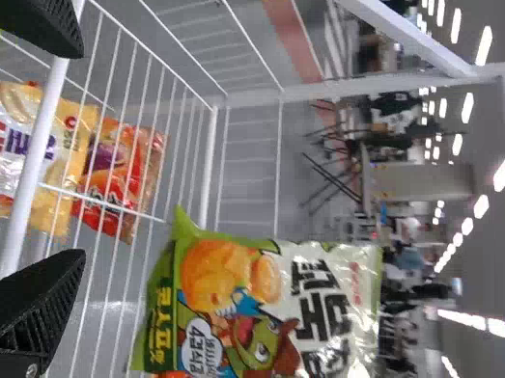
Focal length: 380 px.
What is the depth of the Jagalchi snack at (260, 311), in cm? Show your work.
Actual span ≈ 22.7 cm
Edge pixels: (147, 290), (377, 334)
Apparent span = √((377 - 147)² + (334 - 290)²) = 234 px
Distance = focal length × actual span / apparent span = 380 × 22.7 / 234 = 36.9 cm
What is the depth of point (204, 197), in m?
0.49
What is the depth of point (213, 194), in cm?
55.3
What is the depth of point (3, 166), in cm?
42.9
